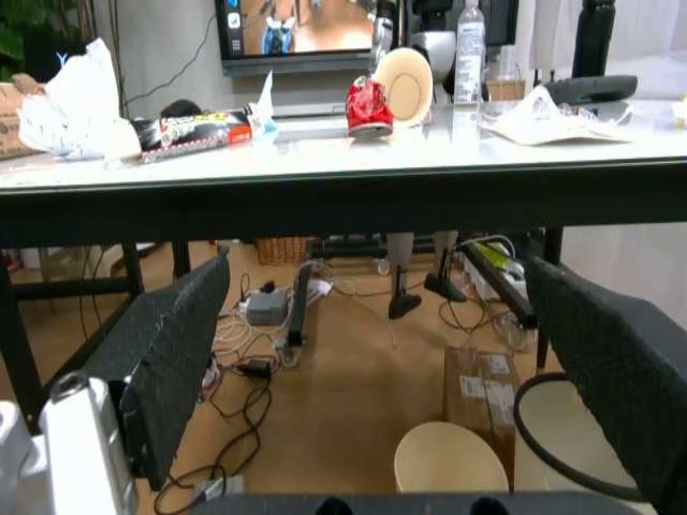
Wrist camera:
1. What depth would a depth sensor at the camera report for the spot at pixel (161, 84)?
8.3 feet.
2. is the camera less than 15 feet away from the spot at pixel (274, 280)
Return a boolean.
True
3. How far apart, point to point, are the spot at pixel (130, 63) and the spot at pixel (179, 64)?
1.2 feet.
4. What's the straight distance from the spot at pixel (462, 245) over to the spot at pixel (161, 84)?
7.4 feet.
